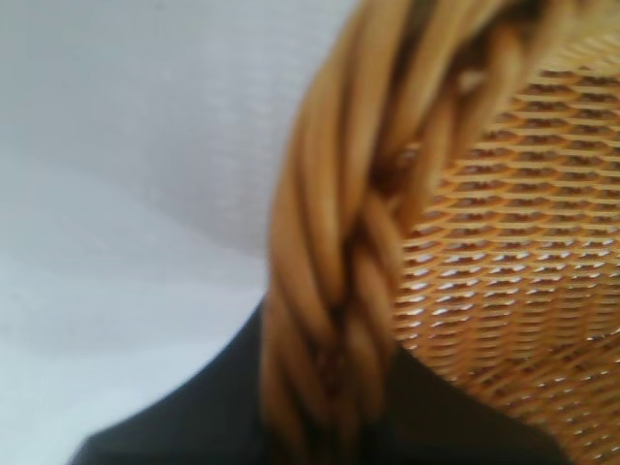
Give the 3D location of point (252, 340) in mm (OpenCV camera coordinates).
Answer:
(-12, 22, 92)

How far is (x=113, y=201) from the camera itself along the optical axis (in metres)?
0.19

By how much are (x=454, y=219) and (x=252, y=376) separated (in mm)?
90

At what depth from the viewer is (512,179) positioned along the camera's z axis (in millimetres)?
147

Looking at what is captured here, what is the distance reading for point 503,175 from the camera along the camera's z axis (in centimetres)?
14.6

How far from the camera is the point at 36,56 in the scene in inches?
6.34

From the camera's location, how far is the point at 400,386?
7.5cm

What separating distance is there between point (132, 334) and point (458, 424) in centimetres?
17.8

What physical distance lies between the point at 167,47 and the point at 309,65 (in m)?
0.05

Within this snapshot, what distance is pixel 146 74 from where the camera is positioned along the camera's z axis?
0.564ft

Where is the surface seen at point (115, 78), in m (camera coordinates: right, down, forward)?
(-0.068, -0.048, 0.170)

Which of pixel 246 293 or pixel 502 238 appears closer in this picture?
pixel 502 238

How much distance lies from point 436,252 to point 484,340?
3.9 centimetres

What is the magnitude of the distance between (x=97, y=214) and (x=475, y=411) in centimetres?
16.0

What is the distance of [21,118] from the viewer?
0.17m

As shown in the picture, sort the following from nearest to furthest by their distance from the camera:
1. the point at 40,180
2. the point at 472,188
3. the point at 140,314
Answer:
the point at 472,188
the point at 40,180
the point at 140,314

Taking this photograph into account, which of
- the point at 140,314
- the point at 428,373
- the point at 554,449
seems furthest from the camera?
the point at 140,314

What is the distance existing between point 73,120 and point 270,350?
12.6cm

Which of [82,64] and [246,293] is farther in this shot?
[246,293]

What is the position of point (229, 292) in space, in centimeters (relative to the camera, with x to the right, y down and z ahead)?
(-3.7, 3.1, 21.5)

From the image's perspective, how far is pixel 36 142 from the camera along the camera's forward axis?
0.17 metres

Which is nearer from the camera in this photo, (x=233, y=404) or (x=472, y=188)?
(x=233, y=404)

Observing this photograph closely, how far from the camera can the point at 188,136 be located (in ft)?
0.60
